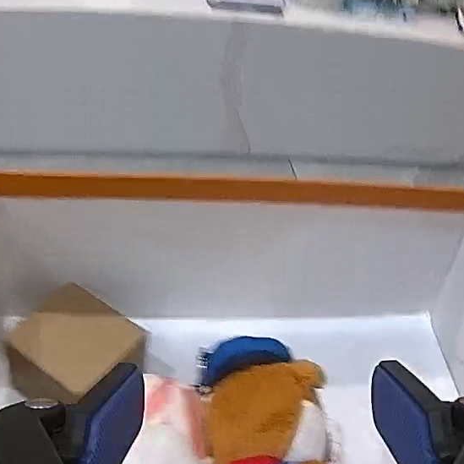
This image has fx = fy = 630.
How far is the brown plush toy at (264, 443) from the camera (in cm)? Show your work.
Physical size: about 5.3 cm
Opposite edges: (206, 448), (327, 438)
Size in the image = sqrt((327 - 206)^2 + (448 - 438)^2) = 121 px
Depth = focal length * physical size / size in the image = 630 * 5.3 / 121 = 27.6 cm
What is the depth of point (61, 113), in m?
1.152
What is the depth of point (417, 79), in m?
1.253
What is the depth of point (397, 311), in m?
0.431
